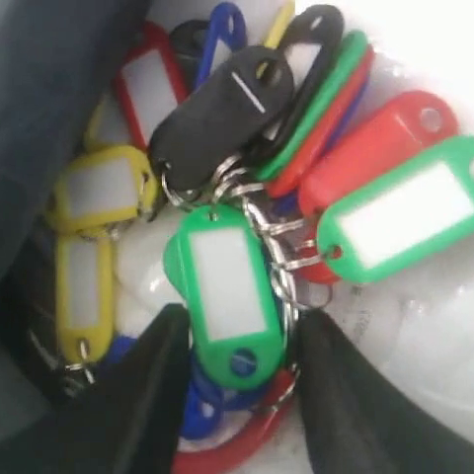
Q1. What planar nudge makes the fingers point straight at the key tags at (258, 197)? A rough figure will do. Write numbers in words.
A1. Right: zero centimetres and up: three centimetres.

